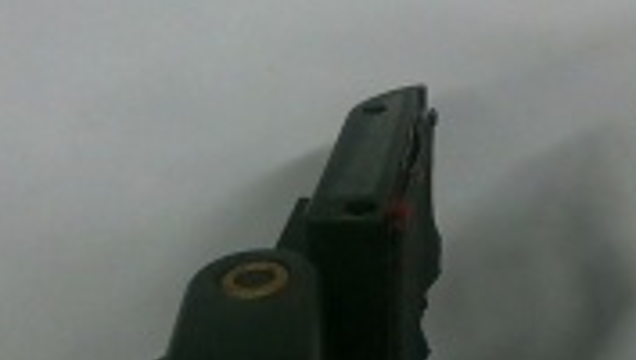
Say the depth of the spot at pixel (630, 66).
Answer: roughly 12.5 centimetres
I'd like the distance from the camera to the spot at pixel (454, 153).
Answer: roughly 12.4 centimetres
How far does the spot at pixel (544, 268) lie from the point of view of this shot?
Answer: roughly 11.5 centimetres
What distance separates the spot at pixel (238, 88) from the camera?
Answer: roughly 13.5 centimetres
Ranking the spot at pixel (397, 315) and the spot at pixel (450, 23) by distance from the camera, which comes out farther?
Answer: the spot at pixel (450, 23)
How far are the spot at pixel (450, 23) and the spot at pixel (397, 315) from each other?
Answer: roughly 7.2 centimetres
